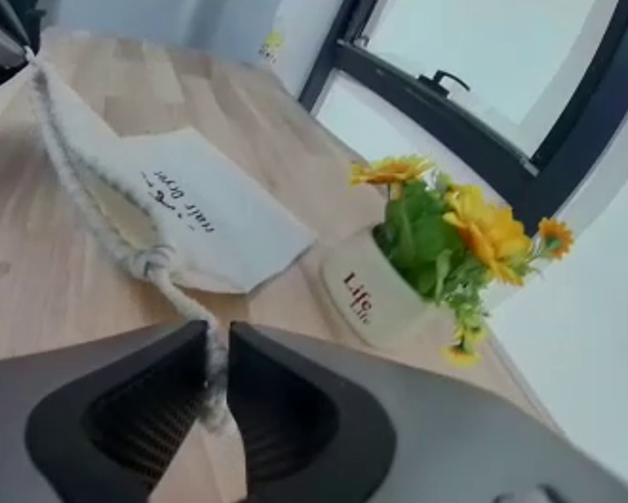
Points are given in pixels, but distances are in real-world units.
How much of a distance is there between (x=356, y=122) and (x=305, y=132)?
510 millimetres

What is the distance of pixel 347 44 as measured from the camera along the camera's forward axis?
959 millimetres

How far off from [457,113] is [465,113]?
2.6cm

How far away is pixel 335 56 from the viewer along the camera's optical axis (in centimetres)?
101.4

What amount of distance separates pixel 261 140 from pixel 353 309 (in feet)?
1.153

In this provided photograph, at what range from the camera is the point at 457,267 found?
0.244m

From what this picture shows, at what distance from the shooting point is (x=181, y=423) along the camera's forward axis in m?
0.096

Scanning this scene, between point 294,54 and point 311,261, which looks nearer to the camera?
point 311,261

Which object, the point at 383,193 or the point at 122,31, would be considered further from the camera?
the point at 122,31

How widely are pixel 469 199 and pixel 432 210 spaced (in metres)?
0.038

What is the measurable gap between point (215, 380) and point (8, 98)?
49.9cm

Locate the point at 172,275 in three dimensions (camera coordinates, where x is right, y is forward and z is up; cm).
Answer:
(-11.8, 22.8, -2.5)

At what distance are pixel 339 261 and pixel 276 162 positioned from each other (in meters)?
0.233

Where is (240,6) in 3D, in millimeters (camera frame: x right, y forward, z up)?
(-269, 993, 1120)

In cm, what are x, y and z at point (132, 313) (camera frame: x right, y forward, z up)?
(-13.7, 19.9, -5.6)

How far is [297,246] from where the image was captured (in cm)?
33.6

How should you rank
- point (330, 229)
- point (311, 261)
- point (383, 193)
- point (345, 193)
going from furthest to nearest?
point (383, 193) > point (345, 193) > point (330, 229) > point (311, 261)

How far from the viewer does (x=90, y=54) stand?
420 mm

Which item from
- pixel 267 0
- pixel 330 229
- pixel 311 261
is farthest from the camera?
pixel 267 0

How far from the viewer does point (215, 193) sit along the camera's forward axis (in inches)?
12.80

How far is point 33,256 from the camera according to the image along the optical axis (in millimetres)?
167

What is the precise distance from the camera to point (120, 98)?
14.51 inches

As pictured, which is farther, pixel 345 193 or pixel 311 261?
pixel 345 193
